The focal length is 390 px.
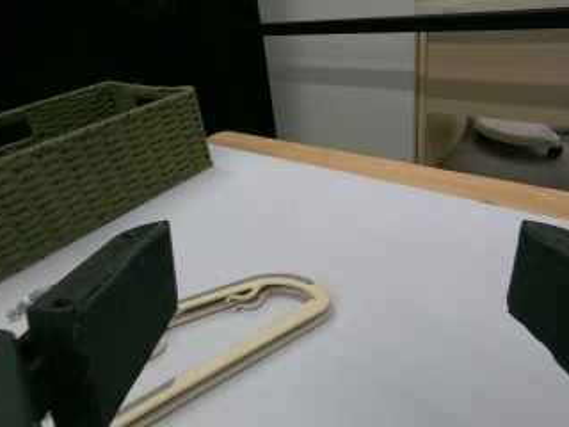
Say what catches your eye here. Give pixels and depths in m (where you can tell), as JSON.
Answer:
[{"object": "hangers", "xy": [235, 331]}, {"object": "basket", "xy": [45, 178], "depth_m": 0.442}]

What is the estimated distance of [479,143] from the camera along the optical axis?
6.049 ft

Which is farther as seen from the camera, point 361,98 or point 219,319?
point 361,98

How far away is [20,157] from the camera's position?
16.54 inches

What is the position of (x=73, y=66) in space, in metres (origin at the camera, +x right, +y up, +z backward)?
(-0.555, 0.388, -1.050)

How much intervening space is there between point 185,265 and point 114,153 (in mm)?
190

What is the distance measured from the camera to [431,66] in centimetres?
139.3

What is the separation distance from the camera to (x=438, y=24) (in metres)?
1.006

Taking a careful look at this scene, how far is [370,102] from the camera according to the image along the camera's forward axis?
157.7 cm

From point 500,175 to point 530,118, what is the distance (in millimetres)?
371

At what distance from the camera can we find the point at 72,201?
0.469m

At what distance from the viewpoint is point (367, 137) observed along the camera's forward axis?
167.2 cm

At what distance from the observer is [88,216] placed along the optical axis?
0.487 m

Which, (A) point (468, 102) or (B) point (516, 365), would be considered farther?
(A) point (468, 102)

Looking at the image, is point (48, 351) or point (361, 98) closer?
point (48, 351)

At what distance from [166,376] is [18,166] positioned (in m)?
0.286

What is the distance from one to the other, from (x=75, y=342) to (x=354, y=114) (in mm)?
1685

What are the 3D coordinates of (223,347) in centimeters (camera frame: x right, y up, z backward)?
(-4.8, -10.6, -30.7)
